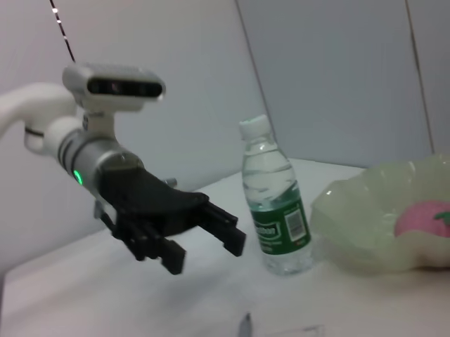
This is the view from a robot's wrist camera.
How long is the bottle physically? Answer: The span of the bottle along its longest direction is 176 mm.
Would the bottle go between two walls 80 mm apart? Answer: Yes.
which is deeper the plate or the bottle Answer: Between the bottle and the plate, the one that lies farther from the camera is the plate.
